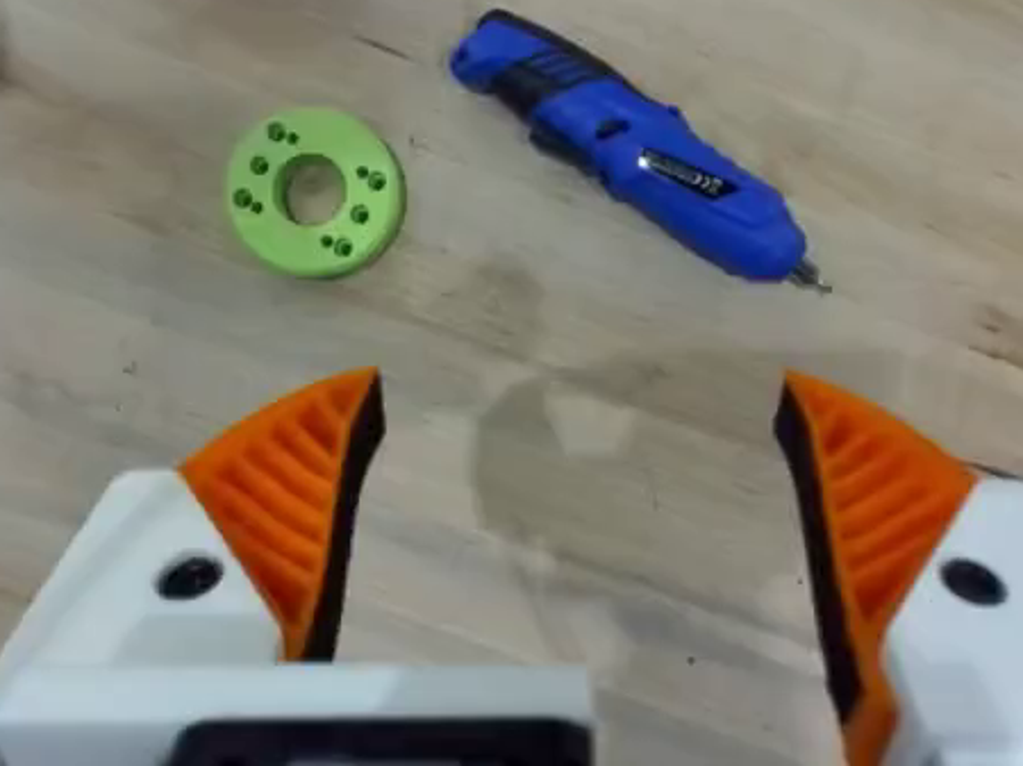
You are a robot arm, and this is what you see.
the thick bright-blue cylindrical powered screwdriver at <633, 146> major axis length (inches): 8.6
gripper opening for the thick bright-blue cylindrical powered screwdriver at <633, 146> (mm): 52
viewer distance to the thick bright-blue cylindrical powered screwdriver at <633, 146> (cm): 40.7
